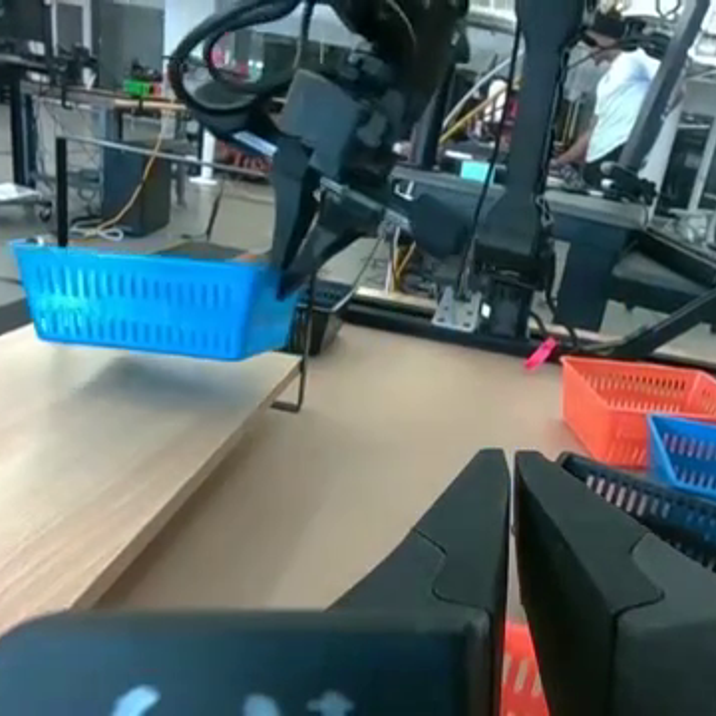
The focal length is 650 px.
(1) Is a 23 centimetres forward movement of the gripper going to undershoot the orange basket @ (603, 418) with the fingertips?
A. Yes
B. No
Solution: A. Yes
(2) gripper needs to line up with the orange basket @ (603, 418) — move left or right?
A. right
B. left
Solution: A. right
